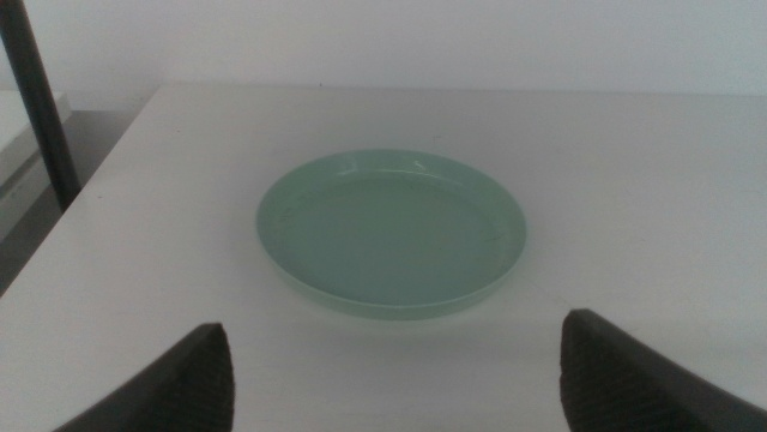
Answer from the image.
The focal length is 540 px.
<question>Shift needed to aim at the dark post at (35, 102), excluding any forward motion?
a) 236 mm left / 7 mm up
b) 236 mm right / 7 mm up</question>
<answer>a</answer>
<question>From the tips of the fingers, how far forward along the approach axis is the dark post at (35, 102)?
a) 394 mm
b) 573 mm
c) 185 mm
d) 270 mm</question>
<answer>d</answer>
